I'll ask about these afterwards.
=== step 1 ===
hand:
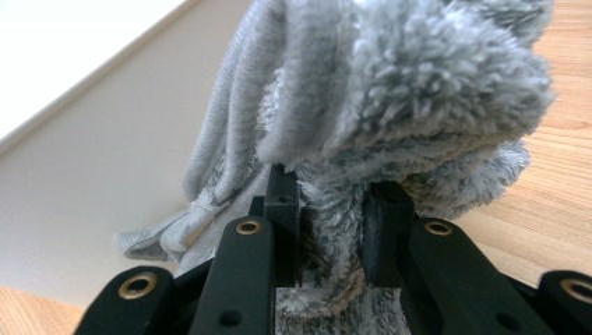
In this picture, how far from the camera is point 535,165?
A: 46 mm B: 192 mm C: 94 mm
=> B
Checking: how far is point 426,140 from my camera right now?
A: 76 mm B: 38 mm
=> A
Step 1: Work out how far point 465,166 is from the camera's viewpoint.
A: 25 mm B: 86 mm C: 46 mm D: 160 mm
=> B
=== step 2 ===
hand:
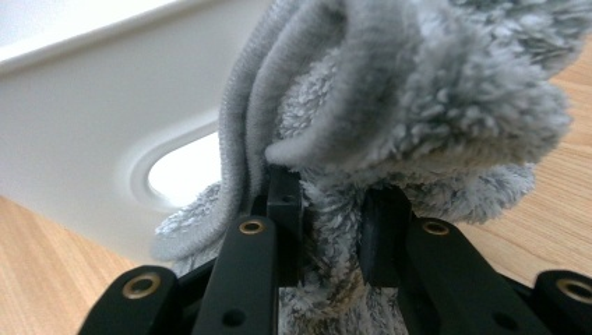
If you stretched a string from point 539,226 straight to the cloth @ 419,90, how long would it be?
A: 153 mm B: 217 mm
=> A
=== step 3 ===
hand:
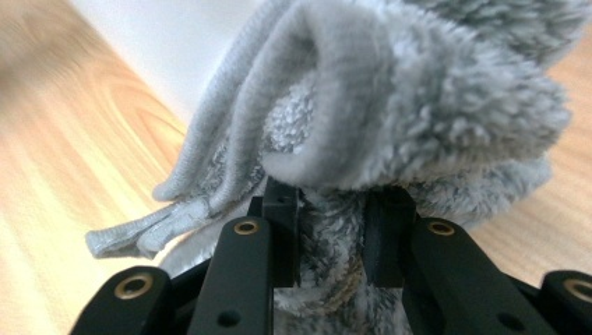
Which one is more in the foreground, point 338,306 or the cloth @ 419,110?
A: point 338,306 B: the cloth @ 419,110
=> B
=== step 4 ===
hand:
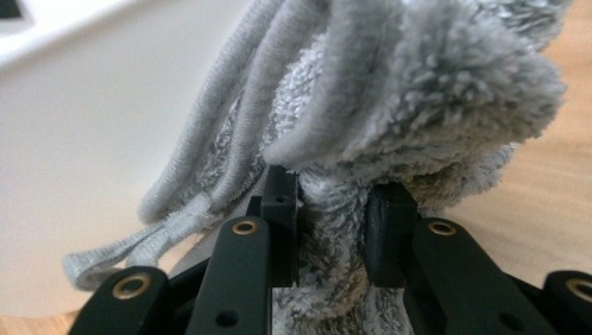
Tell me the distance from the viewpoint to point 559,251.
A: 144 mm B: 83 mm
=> A
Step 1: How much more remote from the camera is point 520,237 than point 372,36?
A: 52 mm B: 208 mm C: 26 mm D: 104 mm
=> D
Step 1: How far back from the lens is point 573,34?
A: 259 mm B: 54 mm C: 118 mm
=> A
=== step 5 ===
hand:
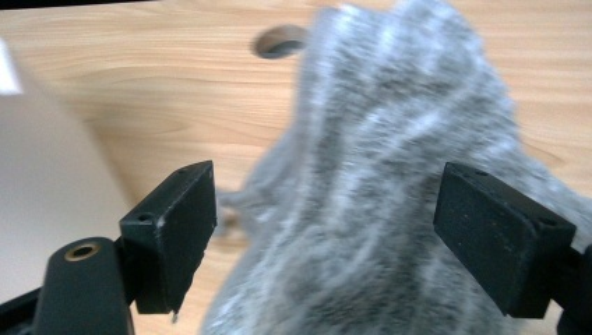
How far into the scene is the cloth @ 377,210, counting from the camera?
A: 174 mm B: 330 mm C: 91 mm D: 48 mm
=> C
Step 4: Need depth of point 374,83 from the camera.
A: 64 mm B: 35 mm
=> A
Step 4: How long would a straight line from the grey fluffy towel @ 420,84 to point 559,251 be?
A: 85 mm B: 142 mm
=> B
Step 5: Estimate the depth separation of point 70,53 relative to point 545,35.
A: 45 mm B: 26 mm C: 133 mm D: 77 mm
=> C
